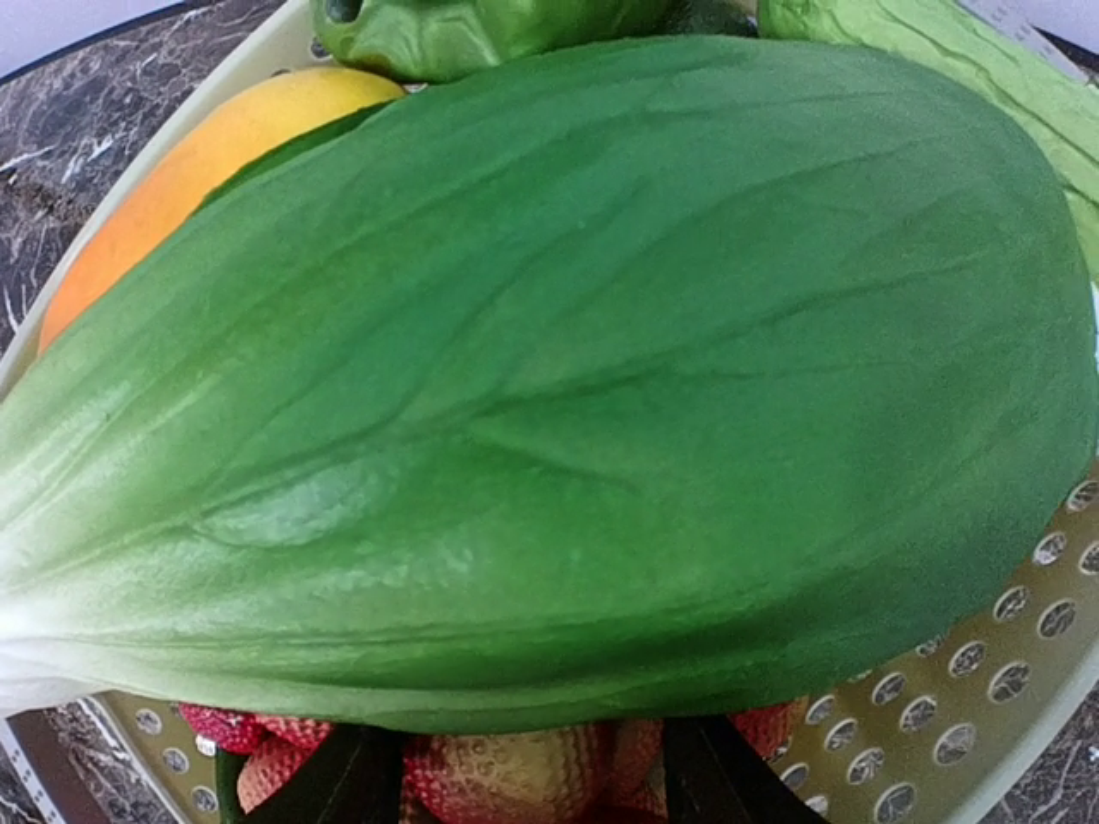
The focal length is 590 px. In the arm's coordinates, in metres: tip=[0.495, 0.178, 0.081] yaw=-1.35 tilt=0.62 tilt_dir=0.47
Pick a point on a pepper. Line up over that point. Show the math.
Pepper: pixel (414, 42)
Where the gripper would land: (535, 711)
Gap right in the image ≈ -0.017 m
Gap up in the image ≈ 0.118 m
Image right, in the arm's axes = (cos(yaw), sin(yaw)) = (cos(-1.35), sin(-1.35)) = (0.219, -0.976)
Image up, in the arm's axes = (-sin(yaw), cos(yaw)) = (0.976, 0.219)
Move = gap right · image right + gap up · image up = -0.017 · (0.219, -0.976) + 0.118 · (0.976, 0.219) = (0.111, 0.042) m
New position = tip + move = (0.495, 0.178) + (0.111, 0.042) = (0.606, 0.220) m
Distance to move = √(0.111² + 0.042²) = 0.119 m
Lined up to begin with (within 0.02 m)? 0.119 ≥ 0.02, so no
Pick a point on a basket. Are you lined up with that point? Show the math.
Basket: pixel (924, 739)
Where the gripper would land: (535, 711)
Gap right in the image ≈ 0.074 m
Gap up in the image ≈ -0.012 m
Image right, in the arm's axes = (cos(yaw), sin(yaw)) = (cos(-1.35), sin(-1.35)) = (0.219, -0.976)
Image up, in the arm's axes = (-sin(yaw), cos(yaw)) = (0.976, 0.219)
Move = gap right · image right + gap up · image up = 0.074 · (0.219, -0.976) + (-0.012) · (0.976, 0.219) = (0.004, -0.075) m
New position = tip + move = (0.495, 0.178) + (0.004, -0.075) = (0.499, 0.103) m
Distance to move = √(0.004² + (-0.075)²) = 0.075 m
Lined up (within 0.02 m)? 0.075 ≥ 0.02, so no
